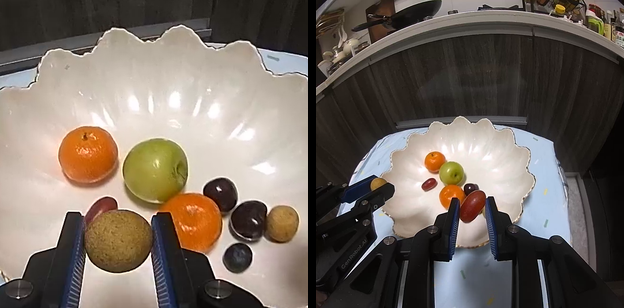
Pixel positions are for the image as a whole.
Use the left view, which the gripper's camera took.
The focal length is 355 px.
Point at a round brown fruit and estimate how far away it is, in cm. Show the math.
Position in the image: (116, 240)
Opposite edges: (97, 267), (132, 211)
Size in pixels = √((132 - 97)² + (267 - 211)²) = 66 px
Actual size ≈ 2.2 cm
Distance from the camera = focal length × actual size / size in pixels = 355 × 2.2 / 66 = 11.8 cm
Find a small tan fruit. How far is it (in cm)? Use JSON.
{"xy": [282, 222], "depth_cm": 23.1}
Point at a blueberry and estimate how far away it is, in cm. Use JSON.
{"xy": [237, 257], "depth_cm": 23.0}
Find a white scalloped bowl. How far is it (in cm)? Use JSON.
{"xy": [271, 110], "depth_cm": 29.6}
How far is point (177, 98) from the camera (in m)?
0.33
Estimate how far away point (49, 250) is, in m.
0.10
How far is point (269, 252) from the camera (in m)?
0.24
